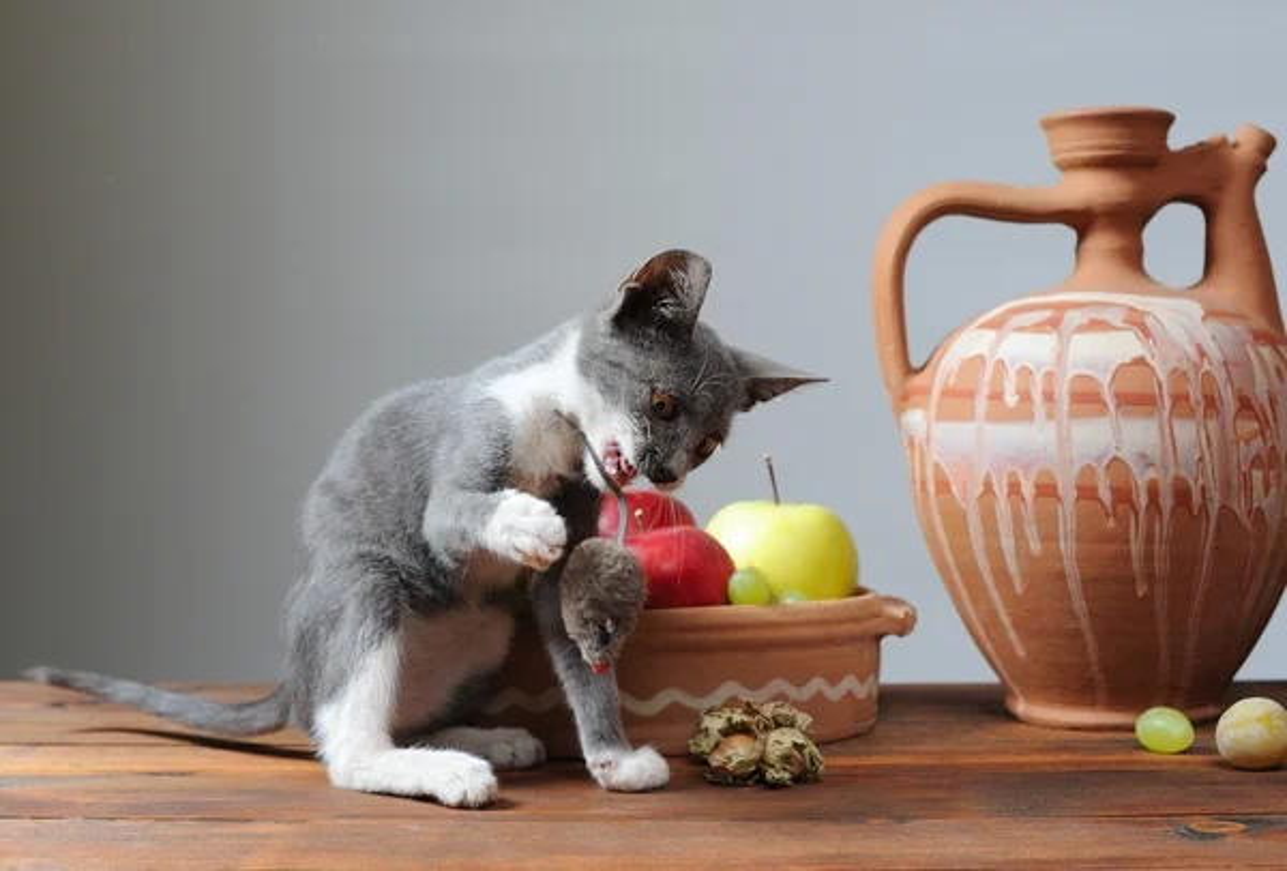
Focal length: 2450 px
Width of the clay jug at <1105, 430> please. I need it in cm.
18 centimetres
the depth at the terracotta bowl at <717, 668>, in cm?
113 centimetres
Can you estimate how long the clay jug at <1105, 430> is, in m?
0.29 metres
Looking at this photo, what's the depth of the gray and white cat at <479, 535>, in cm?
105 centimetres
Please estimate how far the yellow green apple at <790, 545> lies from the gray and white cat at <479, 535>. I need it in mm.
196 millimetres
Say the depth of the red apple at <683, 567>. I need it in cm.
114 centimetres
